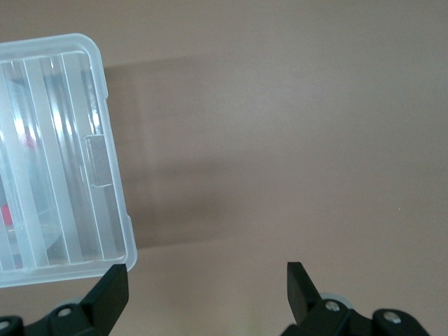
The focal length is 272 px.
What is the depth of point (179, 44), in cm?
58.3
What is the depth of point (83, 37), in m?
0.410
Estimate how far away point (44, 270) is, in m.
0.494
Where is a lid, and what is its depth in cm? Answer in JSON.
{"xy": [63, 154], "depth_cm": 48.4}
